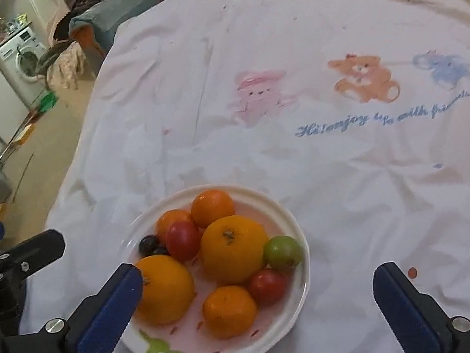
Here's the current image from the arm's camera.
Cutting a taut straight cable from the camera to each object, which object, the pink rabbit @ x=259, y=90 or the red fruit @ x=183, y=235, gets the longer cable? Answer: the pink rabbit
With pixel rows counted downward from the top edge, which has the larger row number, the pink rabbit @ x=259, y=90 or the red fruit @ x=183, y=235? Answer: the red fruit
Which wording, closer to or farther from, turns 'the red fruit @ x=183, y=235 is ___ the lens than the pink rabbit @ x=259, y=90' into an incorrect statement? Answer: farther from
